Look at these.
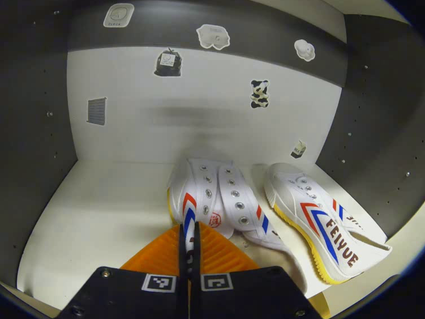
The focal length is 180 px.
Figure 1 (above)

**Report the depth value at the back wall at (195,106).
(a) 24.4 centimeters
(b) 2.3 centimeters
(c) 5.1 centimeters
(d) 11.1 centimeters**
(a)

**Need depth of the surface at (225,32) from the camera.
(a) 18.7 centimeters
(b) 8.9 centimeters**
(a)

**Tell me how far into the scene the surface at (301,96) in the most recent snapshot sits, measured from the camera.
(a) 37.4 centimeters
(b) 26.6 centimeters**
(b)

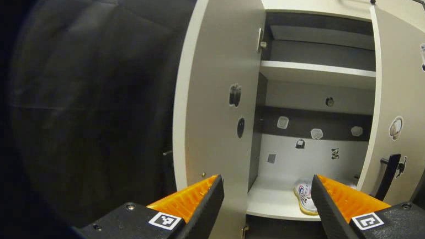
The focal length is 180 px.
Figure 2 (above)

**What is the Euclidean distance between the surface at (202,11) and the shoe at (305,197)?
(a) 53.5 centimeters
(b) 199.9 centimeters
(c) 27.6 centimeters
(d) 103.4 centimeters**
(a)

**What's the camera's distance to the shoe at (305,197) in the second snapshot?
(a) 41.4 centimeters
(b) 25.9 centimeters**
(a)

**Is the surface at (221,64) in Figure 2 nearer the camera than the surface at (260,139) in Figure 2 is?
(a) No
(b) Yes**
(b)

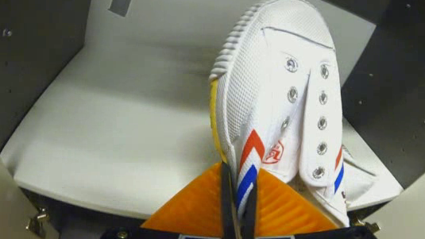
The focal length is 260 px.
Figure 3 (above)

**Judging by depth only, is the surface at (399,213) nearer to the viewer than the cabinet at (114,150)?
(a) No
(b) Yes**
(a)

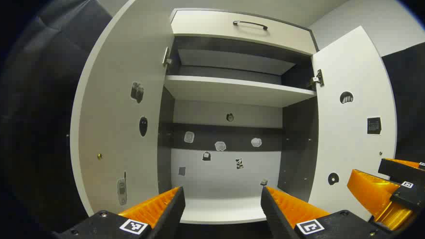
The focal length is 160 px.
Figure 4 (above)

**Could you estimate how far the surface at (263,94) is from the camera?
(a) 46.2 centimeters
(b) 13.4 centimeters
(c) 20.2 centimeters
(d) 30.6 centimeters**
(a)

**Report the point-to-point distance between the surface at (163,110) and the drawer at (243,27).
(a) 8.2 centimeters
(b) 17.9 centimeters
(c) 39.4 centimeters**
(c)

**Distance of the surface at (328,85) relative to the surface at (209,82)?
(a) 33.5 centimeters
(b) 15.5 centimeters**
(a)

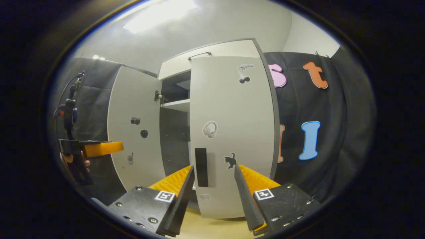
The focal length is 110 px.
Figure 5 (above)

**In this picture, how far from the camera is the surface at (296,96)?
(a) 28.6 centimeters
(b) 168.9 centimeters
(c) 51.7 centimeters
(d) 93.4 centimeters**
(c)

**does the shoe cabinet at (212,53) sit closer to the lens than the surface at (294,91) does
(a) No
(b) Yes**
(b)

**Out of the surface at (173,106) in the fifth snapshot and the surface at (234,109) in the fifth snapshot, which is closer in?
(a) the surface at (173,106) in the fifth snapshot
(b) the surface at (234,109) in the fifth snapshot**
(b)

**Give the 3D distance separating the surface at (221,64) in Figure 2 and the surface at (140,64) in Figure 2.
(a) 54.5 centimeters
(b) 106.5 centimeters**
(a)

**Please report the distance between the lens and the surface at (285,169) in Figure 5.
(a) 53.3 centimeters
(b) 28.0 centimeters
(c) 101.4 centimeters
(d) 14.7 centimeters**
(a)

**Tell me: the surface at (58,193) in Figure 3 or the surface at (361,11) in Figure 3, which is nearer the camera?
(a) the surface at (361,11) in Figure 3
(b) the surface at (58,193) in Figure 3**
(b)

